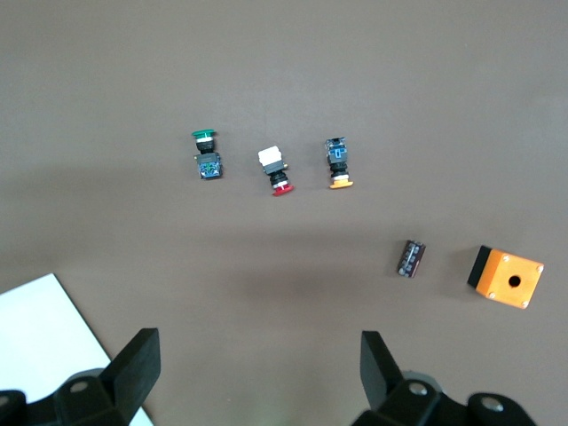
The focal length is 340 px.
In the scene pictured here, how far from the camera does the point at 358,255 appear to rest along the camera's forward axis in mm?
618

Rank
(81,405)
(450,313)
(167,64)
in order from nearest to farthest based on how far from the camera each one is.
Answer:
(81,405) → (167,64) → (450,313)

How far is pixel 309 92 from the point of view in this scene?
57.8 centimetres

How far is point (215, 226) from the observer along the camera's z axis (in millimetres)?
613

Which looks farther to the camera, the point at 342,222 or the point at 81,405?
the point at 342,222

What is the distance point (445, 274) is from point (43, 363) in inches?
26.54

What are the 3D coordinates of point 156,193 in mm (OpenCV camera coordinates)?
(-229, -38, 605)

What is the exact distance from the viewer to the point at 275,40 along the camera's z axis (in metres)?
0.57

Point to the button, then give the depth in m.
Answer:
[207, 159], 0.568 m

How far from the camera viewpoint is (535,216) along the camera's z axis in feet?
1.98

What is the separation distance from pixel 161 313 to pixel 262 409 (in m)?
0.27

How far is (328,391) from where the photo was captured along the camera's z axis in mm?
657

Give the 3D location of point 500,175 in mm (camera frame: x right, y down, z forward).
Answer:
(375, -68, 595)

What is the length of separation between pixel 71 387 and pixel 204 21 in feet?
1.92

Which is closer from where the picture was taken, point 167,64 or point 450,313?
point 167,64

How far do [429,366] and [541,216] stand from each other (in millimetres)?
342

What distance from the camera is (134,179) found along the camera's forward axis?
60.2 centimetres

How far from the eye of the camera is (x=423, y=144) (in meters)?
0.59
